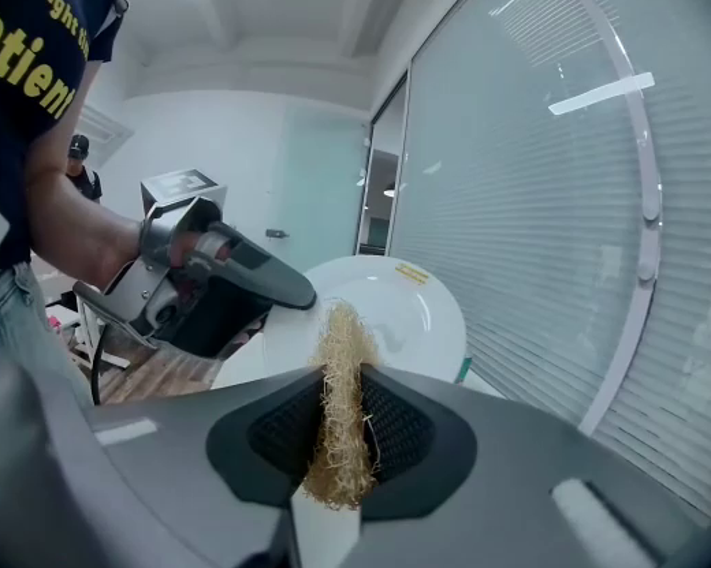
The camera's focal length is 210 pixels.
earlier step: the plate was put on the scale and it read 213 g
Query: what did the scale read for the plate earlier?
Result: 213 g
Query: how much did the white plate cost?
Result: i can't tell its price from the photo.
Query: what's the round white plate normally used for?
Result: serving or eating food
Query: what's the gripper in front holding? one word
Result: scrubber
Query: which of the spot at pixel (x=311, y=152) and the scrubber seen at (x=342, y=399) does the camera see from farther away
Result: The spot at pixel (x=311, y=152)
Query: How far away does the spot at pixel (x=259, y=161) sit from the point where this was shot?
Result: 167 cm
